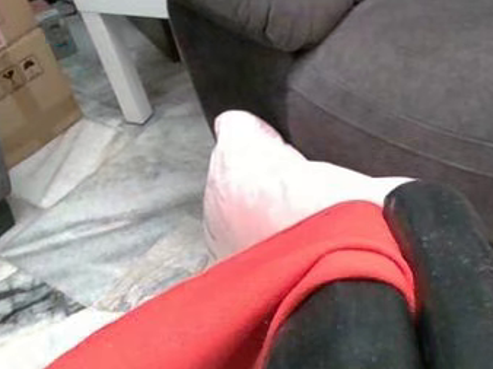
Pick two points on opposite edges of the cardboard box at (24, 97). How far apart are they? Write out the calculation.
Actual size ≈ 21.4 cm
Edge pixels: (1, 53), (47, 142)
Size in the image = √((47 - 1)² + (142 - 53)²) = 100 px
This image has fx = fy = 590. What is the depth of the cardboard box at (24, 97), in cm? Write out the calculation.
Distance from the camera = focal length × actual size / size in the image = 590 × 21.4 / 100 = 126.3 cm
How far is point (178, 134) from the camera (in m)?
1.349
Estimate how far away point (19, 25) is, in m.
1.235
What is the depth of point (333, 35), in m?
0.784
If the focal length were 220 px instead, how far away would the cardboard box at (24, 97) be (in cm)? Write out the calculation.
Distance from the camera = focal length × actual size / size in the image = 220 × 21.4 / 100 = 47.1 cm
